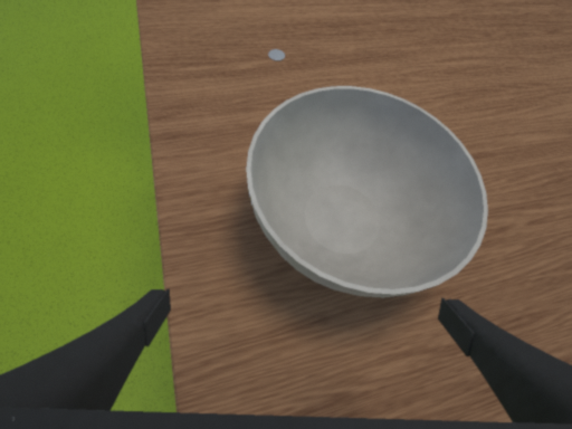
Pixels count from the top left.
**Question:** Could you check which is nearer to the camera, the bowl at (365, 191) or pixel (88, 202)? Reply in plain English.
**Answer:** I'd say the bowl at (365, 191).

**Question:** What depth does the camera see the coin at (276, 55) at? Reply in plain English.
**Answer:** Looks like 39.2 centimetres.

**Question:** the depth at pixel (542, 299)? Reply in plain English.
**Answer:** Roughly 28.5 centimetres from the viewpoint.

**Question:** Which one is closer up, pixel (177, 311) or pixel (15, 91)? Reply in plain English.
**Answer:** Pixel (177, 311) is in front.

**Question:** what's the real distance the coin at (276, 55) to pixel (542, 299)
Reply in plain English.
**Answer:** About 37.4 centimetres, straight-line.

**Question:** Please report the distance between the lens and pixel (342, 189). Reply in plain English.
**Answer:** 31.0 centimetres or so.

**Question:** Give me the depth of pixel (404, 220). Reply in plain English.
**Answer:** Roughly 29.1 centimetres.

